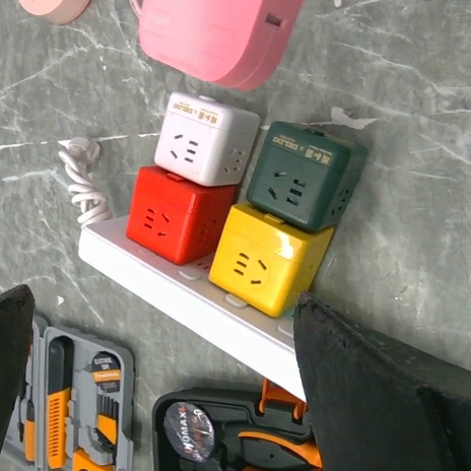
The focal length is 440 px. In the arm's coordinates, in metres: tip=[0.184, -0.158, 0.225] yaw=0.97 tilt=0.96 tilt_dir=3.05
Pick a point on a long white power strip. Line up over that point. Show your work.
Long white power strip: pixel (253, 335)
Going straight down, the gripper lands at: (338, 250)
Offset right in the picture ≈ -0.031 m
Offset up in the picture ≈ -0.052 m
Picture right, in the arm's axes = (cos(yaw), sin(yaw)) = (cos(0.97), sin(0.97)) = (0.565, 0.825)
Picture up, in the arm's axes = (-sin(yaw), cos(yaw)) = (-0.825, 0.565)
Move = offset right * picture right + offset up * picture up = -0.031 * (0.565, 0.825) + (-0.052) * (-0.825, 0.565) = (0.025, -0.055) m
Goal = tip + move = (0.184, -0.158) + (0.025, -0.055) = (0.209, -0.213) m
Distance to move = sqrt(0.025^2 + (-0.055)^2) = 0.060 m
Lined up already (within 0.02 m)? 0.060 >= 0.02, so no
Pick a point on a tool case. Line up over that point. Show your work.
Tool case: pixel (67, 442)
Going straight down, the gripper lands at: (338, 250)
Offset right in the picture ≈ -0.290 m
Offset up in the picture ≈ -0.239 m
Picture right, in the arm's axes = (cos(yaw), sin(yaw)) = (cos(0.97), sin(0.97)) = (0.565, 0.825)
Picture up, in the arm's axes = (-sin(yaw), cos(yaw)) = (-0.825, 0.565)
Move = offset right * picture right + offset up * picture up = -0.290 * (0.565, 0.825) + (-0.239) * (-0.825, 0.565) = (0.033, -0.374) m
Goal = tip + move = (0.184, -0.158) + (0.033, -0.374) = (0.217, -0.532) m
Distance to move = sqrt(0.033^2 + (-0.374)^2) = 0.375 m
Lined up already (within 0.02 m)? 0.375 >= 0.02, so no
